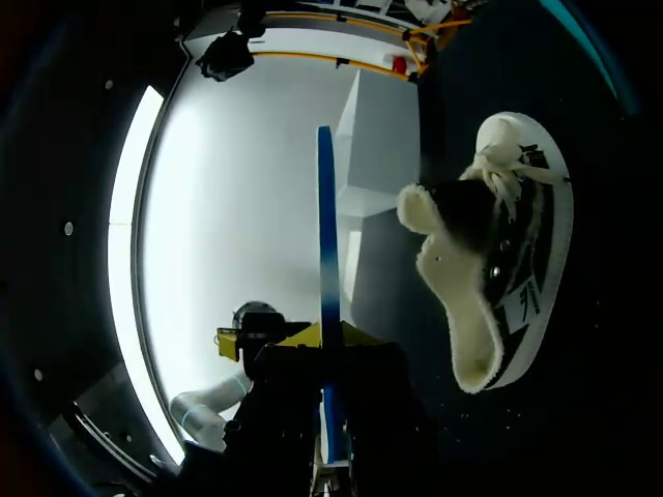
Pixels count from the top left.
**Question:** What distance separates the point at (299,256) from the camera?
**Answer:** 5.3 feet.

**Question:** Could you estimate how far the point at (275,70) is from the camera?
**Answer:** 4.8 feet.

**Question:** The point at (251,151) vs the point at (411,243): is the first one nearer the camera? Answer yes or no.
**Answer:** No.

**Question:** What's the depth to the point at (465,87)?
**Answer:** 0.7 feet.

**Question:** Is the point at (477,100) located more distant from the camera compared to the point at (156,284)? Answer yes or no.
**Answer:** No.

